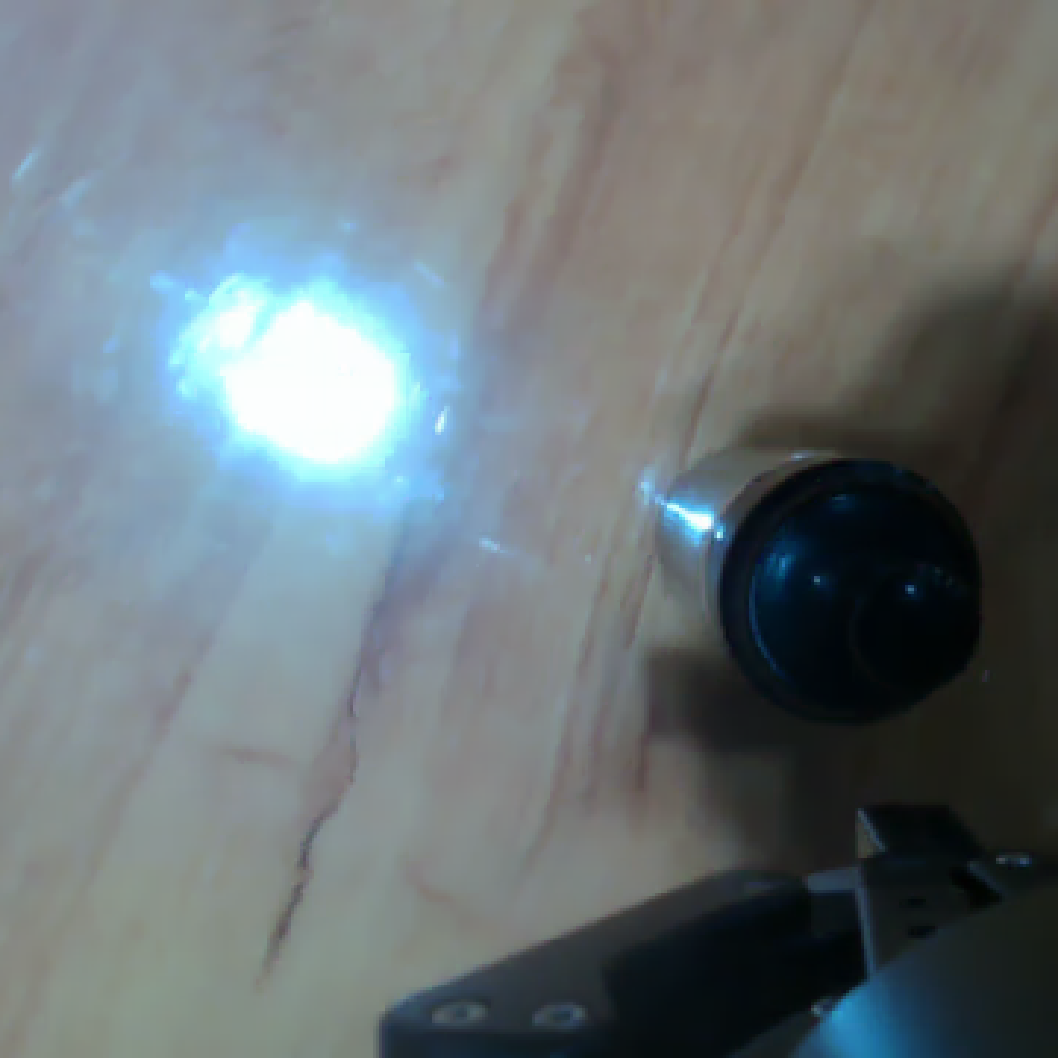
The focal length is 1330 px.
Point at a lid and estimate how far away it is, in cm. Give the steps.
Pixel: (853, 562)
Edge pixels: (850, 462), (850, 721)
Size in pixels = 721 - 462 = 259 px
True size ~ 6.0 cm
Depth = focal length * true size / size in pixels = 1330 * 6.0 / 259 = 30.8 cm
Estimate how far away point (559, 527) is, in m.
0.416
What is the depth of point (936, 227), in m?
0.424
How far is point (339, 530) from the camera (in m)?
0.406
